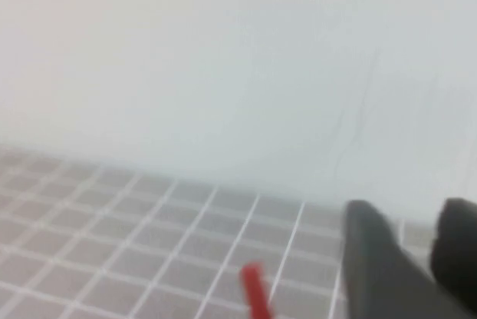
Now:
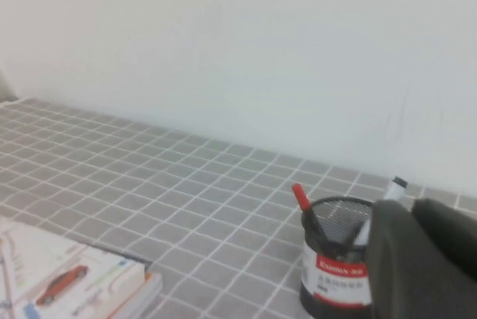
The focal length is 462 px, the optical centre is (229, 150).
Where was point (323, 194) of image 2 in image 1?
[253, 254]
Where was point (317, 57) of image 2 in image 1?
[225, 28]
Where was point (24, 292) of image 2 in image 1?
out of view
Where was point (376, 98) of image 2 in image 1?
[322, 90]
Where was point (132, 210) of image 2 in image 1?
out of view
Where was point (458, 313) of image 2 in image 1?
on the gripper
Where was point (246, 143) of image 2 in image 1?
[129, 168]
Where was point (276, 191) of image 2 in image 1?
[176, 257]
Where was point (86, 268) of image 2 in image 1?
out of view
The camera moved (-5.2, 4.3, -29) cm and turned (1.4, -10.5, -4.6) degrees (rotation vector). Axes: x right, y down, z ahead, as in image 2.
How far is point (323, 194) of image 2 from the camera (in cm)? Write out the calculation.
Same point in image 1: (253, 254)
Lens distortion: small
With the camera's turn undone = (253, 254) rotated by (-1.4, 10.5, 4.6) degrees = (331, 274)
Shift in y = 274 - 194 = 80 px
Pixels from centre = 274 - 150 = 124 px
Depth = (focal length * move down - pixels from centre * move ahead) / shift = (462 * 4.3 - 124 * (-29)) / 80 = (1986.6 - (-3596)) / 80 = 5582.6 / 80 = 69.8 cm
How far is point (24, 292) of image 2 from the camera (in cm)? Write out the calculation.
Same point in image 1: out of view, so can't triangulate
Depth ~ 42.4 cm
